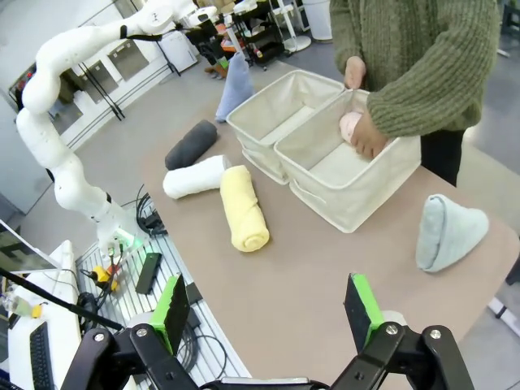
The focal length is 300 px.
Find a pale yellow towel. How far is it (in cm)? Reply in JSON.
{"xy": [249, 233], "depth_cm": 62.7}
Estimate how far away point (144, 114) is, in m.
3.453
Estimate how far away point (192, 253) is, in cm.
74.1
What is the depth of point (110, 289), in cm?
93.1
